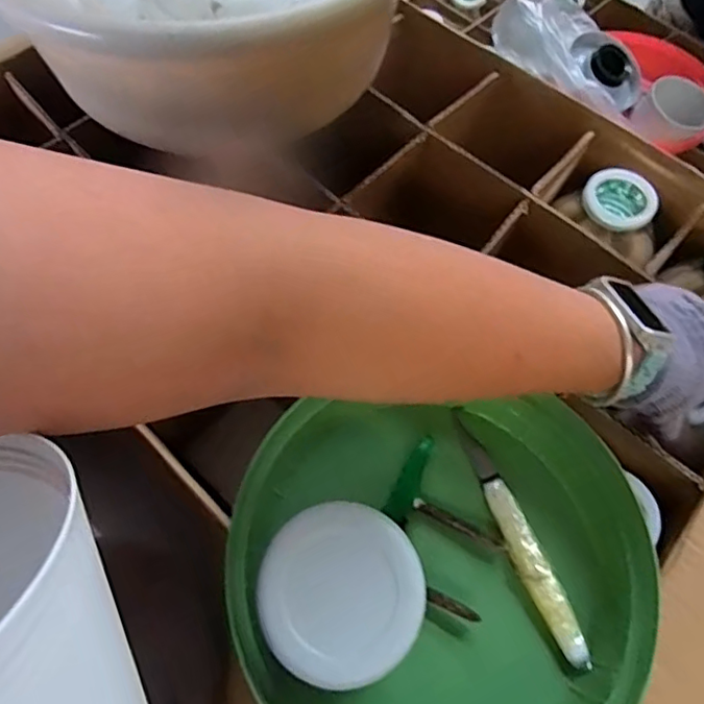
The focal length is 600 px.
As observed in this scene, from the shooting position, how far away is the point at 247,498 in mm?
351

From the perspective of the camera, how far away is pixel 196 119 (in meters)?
0.43

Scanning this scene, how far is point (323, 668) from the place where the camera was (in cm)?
30.7

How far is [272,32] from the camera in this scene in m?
0.36

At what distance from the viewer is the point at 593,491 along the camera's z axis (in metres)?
0.37

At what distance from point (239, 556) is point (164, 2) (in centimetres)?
37.7

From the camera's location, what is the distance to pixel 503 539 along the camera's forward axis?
14.90 inches

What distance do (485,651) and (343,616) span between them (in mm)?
107

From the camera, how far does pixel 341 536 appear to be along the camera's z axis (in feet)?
1.05

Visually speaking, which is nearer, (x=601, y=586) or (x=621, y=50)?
(x=601, y=586)

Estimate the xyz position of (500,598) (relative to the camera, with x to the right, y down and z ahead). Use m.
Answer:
(0.088, 0.143, 0.375)

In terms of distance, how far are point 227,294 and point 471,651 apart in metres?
0.28

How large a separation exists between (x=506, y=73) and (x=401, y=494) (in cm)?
40.3

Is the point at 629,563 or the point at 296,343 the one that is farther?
the point at 629,563

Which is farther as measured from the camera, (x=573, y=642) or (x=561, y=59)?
(x=561, y=59)

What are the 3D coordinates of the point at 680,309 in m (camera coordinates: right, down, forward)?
(0.205, -0.029, 0.376)

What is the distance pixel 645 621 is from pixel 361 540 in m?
0.16

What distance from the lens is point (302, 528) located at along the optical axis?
32.1 centimetres

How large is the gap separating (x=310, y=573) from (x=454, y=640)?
0.364ft

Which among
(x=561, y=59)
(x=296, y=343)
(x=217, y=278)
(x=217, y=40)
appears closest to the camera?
(x=217, y=278)

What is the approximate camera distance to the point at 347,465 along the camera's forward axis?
397mm

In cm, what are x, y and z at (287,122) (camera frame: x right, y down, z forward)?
(-5.2, -18.6, 46.5)

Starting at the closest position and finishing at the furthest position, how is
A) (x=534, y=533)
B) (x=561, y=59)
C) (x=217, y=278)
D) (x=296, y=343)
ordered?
1. (x=217, y=278)
2. (x=296, y=343)
3. (x=534, y=533)
4. (x=561, y=59)
